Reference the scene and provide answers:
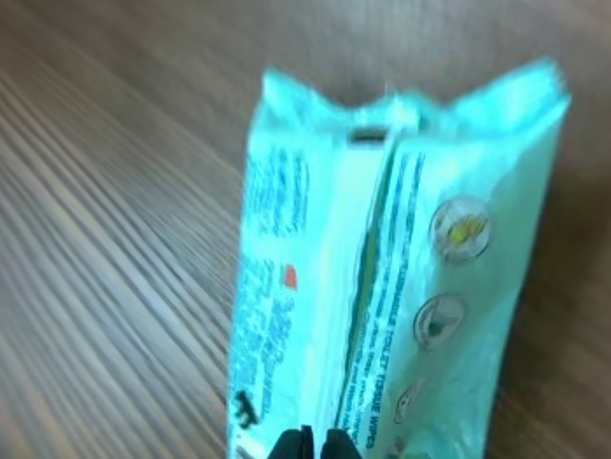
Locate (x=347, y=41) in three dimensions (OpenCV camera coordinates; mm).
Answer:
(12, -53, 162)

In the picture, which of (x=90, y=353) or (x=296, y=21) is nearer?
(x=296, y=21)

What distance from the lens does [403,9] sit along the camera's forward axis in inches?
6.04

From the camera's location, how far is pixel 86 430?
217 mm

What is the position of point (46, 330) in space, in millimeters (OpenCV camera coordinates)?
(-105, 41, 230)

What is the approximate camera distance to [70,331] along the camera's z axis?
0.222 meters

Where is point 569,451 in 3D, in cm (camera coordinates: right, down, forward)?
(6.2, 5.2, 13.0)

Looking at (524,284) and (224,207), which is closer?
(524,284)

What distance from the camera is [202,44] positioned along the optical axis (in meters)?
0.189

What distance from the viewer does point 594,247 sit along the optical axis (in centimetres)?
12.8

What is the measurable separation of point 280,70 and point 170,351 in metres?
0.100

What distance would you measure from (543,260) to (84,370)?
17.1 centimetres

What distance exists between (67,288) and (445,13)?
0.170 m

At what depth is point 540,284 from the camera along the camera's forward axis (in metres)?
0.134

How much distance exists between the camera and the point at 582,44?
5.15 inches

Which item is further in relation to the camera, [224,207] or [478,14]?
[224,207]

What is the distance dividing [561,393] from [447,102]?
77mm

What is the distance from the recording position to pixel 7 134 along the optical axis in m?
0.244

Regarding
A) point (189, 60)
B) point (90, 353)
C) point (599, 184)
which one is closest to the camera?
point (599, 184)

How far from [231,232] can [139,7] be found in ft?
0.295

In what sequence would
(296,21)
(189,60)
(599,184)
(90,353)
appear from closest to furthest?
(599,184), (296,21), (189,60), (90,353)

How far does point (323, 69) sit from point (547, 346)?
0.096 metres

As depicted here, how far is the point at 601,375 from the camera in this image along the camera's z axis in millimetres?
127
